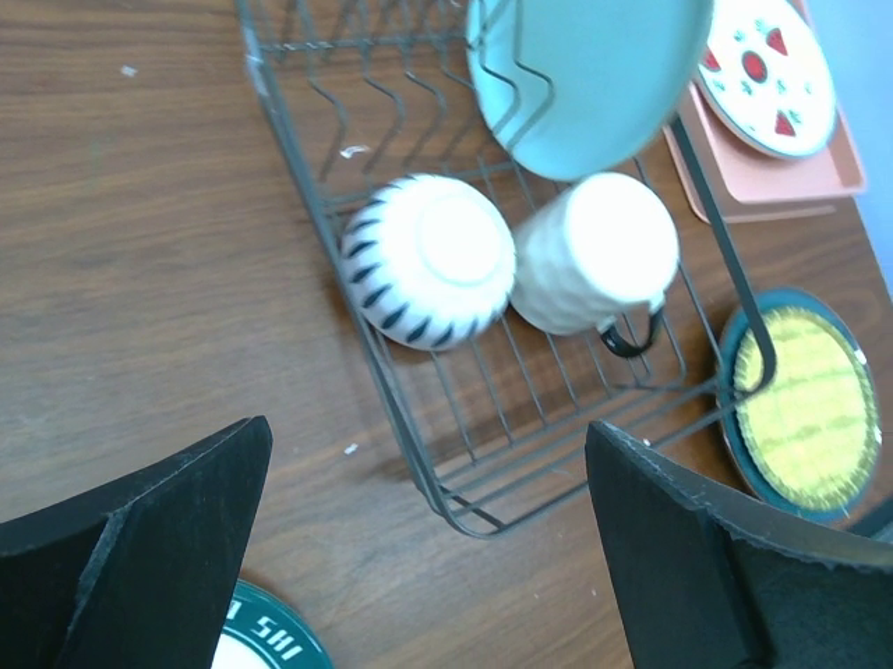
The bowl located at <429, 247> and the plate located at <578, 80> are 0.17 m apart.
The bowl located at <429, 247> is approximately 0.10 m in width.
